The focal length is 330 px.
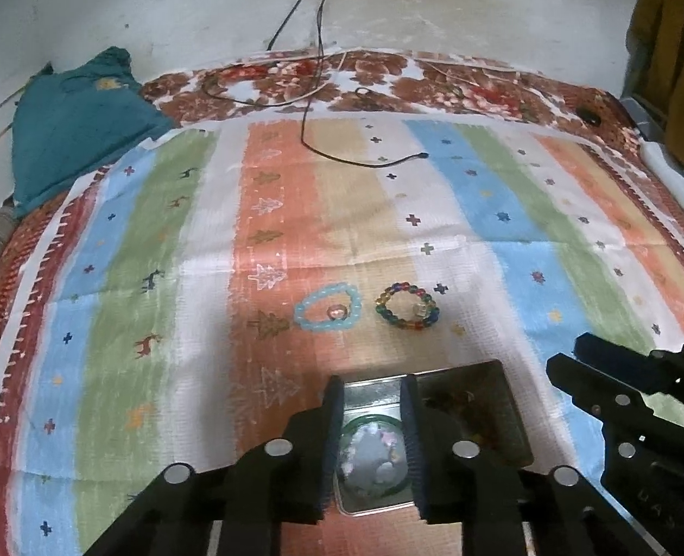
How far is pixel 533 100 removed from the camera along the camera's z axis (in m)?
0.776

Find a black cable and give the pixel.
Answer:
[302,132]

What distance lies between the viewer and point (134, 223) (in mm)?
428

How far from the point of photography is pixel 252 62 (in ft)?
2.592

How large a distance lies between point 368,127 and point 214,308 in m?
0.466

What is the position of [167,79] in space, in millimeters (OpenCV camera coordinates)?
(-516, -584, 748)

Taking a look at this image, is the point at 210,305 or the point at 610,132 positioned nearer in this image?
the point at 210,305

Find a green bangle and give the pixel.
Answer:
(349, 427)

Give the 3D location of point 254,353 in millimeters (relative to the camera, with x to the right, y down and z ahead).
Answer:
(-83, 69, 298)

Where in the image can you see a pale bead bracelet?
(372, 452)

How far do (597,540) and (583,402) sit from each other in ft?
0.292

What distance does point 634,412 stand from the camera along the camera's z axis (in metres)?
0.084

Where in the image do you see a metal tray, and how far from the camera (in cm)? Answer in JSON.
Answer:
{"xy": [480, 369], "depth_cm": 23.3}

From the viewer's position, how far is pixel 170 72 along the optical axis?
76.6cm

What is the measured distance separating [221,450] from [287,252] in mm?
232

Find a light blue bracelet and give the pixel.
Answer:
(328, 312)

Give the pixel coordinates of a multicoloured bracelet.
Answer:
(409, 306)

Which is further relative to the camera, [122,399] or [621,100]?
[621,100]

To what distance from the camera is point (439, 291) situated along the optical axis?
1.177 feet

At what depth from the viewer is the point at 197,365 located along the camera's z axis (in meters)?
0.289

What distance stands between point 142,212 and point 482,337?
1.640ft

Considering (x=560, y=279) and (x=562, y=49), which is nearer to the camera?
(x=560, y=279)

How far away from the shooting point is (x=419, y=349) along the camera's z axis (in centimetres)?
31.4
